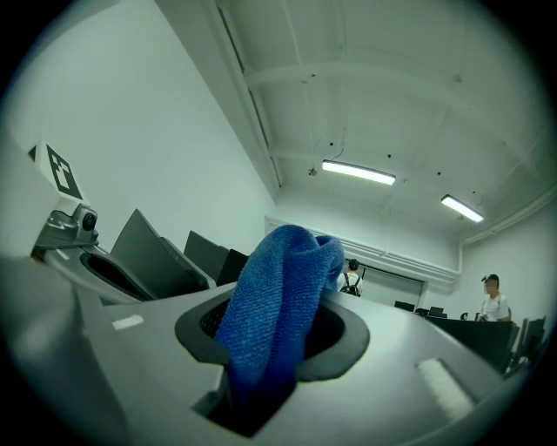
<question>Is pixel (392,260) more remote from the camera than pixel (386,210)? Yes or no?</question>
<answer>No</answer>
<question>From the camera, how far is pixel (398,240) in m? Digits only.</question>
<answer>2.27</answer>
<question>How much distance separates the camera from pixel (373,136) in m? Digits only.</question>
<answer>1.62</answer>
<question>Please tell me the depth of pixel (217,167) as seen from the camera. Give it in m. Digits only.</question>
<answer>1.52</answer>
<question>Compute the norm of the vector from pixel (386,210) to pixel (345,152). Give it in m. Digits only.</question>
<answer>1.73</answer>
